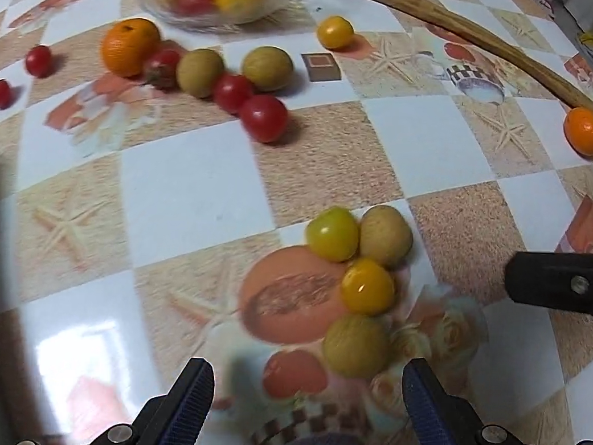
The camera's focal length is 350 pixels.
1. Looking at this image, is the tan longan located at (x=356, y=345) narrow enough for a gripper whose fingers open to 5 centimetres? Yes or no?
yes
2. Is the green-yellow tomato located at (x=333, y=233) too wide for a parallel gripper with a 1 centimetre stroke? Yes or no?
yes
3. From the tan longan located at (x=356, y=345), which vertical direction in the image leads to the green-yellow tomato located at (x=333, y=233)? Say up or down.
up
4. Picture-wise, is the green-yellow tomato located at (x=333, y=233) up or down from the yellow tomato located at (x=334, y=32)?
down
